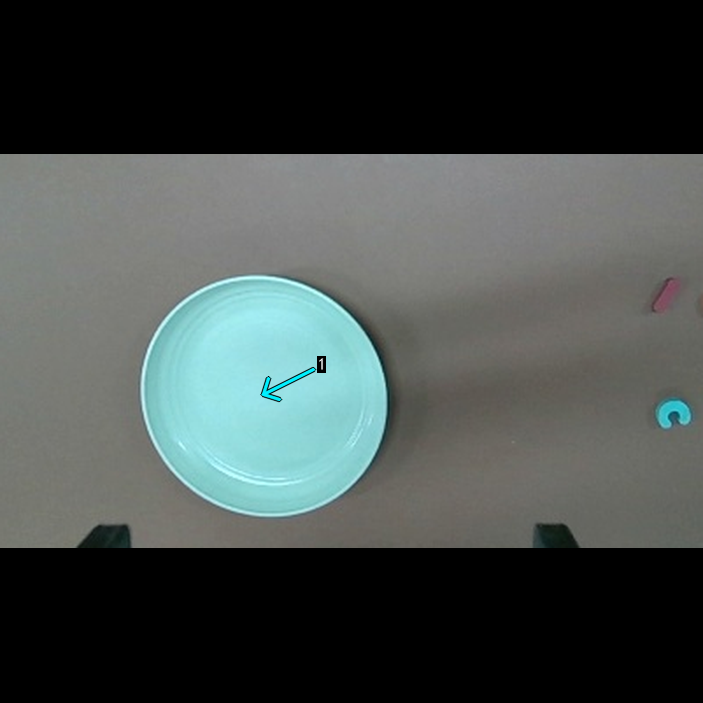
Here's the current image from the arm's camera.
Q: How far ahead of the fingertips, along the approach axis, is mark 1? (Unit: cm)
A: 38.6 centimeters along the approach axis.
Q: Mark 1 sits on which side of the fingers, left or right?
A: left
